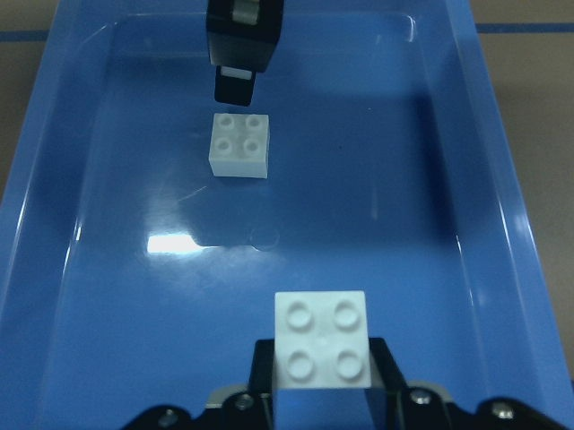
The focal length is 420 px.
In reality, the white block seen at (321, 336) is 31 millimeters wide.
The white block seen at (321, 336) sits 139 millimeters from the camera.
